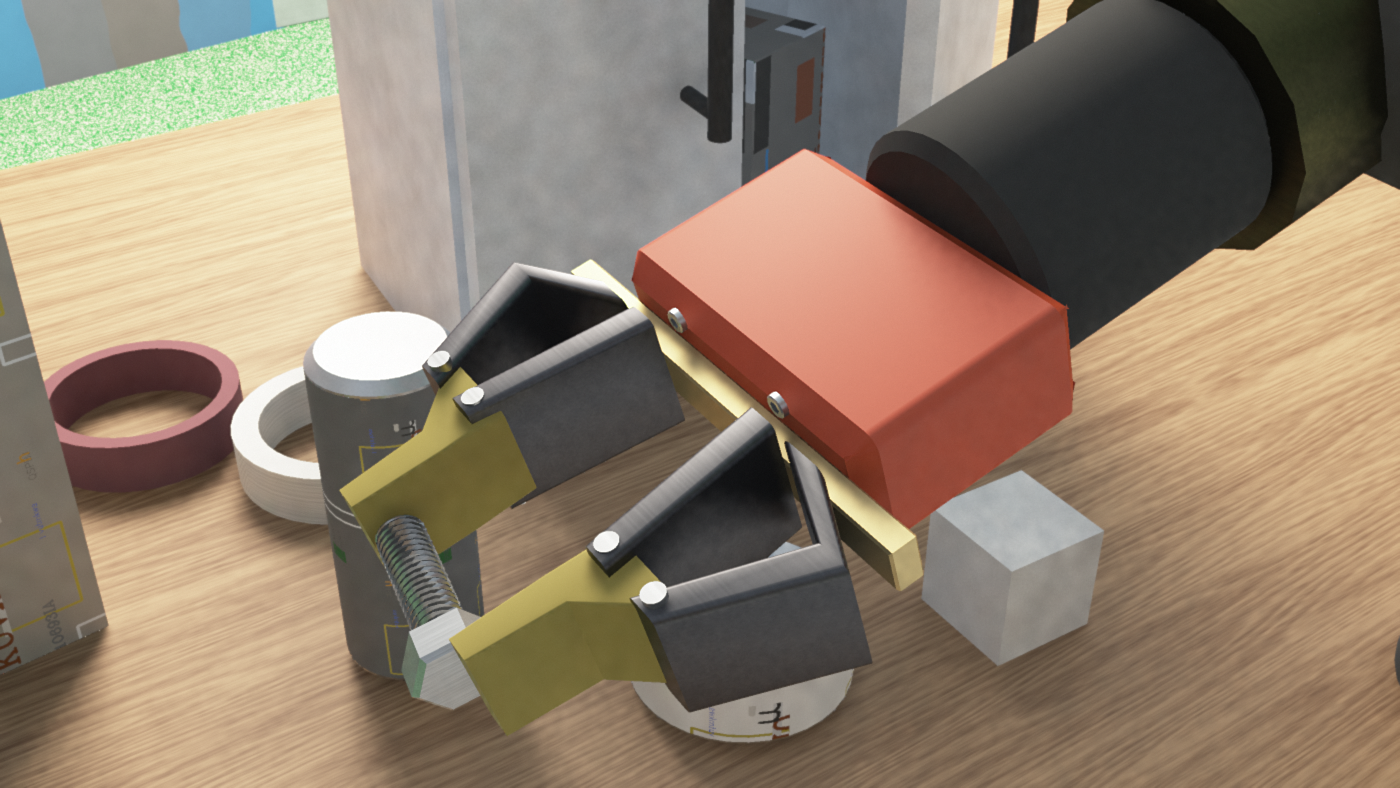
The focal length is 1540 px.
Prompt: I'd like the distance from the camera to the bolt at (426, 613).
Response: ~27.2 cm.

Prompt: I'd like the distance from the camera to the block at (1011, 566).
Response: ~56.6 cm.

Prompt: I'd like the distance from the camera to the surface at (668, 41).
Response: ~67.5 cm.

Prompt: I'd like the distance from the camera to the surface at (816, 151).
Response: ~82.7 cm.

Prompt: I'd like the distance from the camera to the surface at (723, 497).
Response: ~26.9 cm.

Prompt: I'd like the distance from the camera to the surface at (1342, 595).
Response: ~62.4 cm.

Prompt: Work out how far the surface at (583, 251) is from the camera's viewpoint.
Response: ~70.7 cm.

